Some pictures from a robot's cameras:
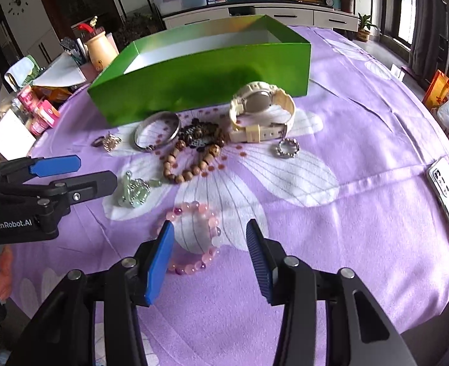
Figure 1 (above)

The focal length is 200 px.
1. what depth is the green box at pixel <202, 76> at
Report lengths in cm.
Approx. 19.1 cm.
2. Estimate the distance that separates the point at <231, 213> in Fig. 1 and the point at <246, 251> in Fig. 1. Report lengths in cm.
Approx. 3.3 cm.
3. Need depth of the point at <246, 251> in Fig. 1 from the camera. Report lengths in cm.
Approx. 13.5 cm.
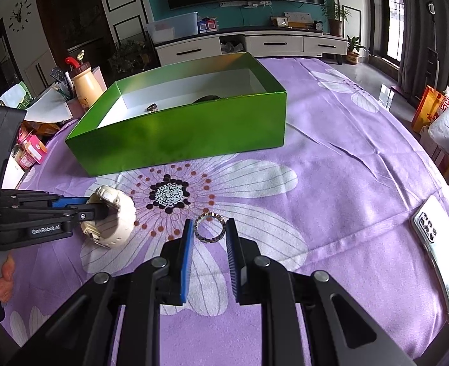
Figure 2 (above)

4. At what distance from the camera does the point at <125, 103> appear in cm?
Approx. 35.6 cm.
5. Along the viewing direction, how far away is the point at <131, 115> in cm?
Approx. 34.3 cm.
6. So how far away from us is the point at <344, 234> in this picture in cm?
Approx. 15.1 cm.
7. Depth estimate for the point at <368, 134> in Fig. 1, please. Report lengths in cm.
Approx. 17.5 cm.
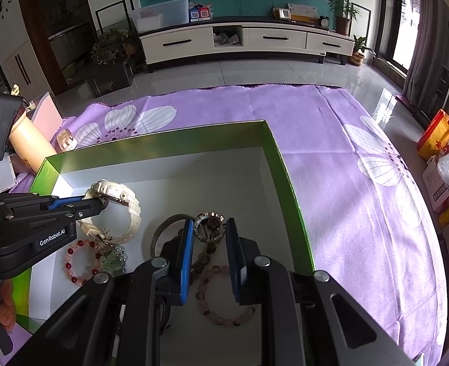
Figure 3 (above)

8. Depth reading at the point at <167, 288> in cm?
Approx. 6.7 cm.
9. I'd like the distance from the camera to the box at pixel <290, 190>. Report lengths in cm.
Approx. 13.4 cm.
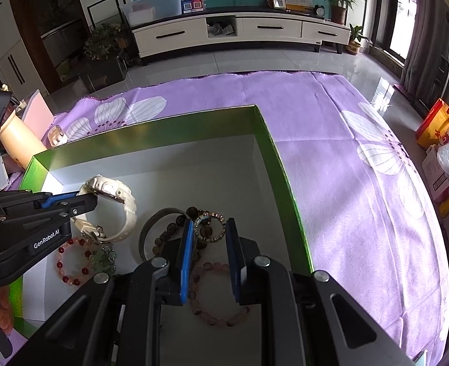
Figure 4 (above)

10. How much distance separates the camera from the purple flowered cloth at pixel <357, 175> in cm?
Approx. 20.2 cm.
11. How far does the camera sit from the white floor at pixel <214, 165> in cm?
Approx. 21.6 cm.
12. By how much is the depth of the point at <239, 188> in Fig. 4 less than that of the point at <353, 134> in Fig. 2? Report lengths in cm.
3.5 cm.
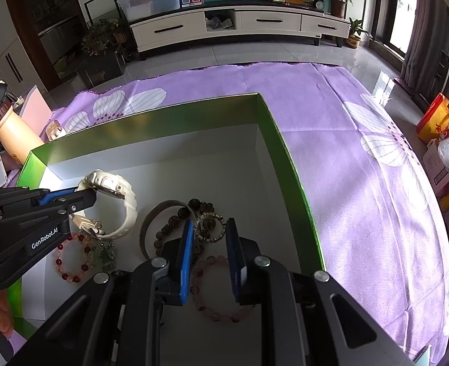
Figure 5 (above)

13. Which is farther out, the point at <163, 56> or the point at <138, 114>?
The point at <163, 56>.
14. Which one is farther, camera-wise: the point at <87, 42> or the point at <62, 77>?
The point at <62, 77>.
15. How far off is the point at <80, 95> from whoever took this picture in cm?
Approx. 30.3 cm.
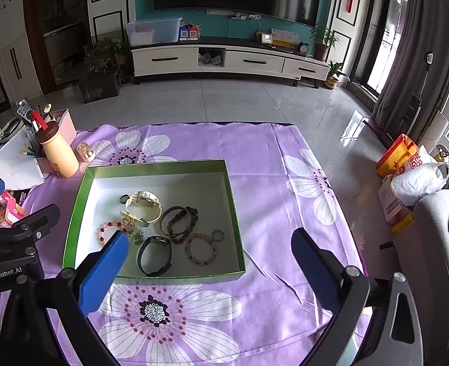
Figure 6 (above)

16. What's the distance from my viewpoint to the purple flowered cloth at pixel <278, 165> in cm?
Approx. 46.7 cm.
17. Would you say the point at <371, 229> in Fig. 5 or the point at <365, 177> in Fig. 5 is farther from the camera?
The point at <365, 177> in Fig. 5.
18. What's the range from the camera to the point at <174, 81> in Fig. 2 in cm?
Approx. 33.7 cm.
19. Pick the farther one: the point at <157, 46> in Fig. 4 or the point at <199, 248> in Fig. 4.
The point at <157, 46> in Fig. 4.
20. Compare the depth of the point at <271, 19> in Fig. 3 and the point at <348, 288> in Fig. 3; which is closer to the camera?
The point at <348, 288> in Fig. 3.
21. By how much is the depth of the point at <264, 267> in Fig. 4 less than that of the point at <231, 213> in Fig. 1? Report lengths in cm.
7.8 cm.
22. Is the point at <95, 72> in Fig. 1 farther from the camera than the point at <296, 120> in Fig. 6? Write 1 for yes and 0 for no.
0
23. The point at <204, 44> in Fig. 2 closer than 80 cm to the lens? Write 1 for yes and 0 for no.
0
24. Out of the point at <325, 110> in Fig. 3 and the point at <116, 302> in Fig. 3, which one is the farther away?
The point at <325, 110> in Fig. 3.
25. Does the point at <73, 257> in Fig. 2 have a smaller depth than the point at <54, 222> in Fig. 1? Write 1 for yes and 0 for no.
0
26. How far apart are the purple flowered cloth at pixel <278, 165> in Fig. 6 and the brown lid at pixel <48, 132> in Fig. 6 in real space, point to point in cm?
Approx. 54.1 cm.
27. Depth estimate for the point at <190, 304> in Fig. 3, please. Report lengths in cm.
Approx. 15.0 cm.
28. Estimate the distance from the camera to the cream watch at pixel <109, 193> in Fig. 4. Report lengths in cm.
Approx. 14.8 cm.
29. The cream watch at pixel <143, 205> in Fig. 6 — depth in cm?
Approx. 35.5 cm.
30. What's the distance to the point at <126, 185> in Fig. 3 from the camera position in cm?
Approx. 22.9 cm.
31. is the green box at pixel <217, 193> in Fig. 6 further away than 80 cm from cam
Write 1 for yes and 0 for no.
0
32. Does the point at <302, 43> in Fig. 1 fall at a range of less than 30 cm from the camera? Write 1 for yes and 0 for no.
1
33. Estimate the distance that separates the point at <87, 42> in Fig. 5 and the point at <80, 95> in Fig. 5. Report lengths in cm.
Approx. 153.1 cm.
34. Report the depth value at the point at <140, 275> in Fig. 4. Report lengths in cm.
Approx. 6.6 cm.
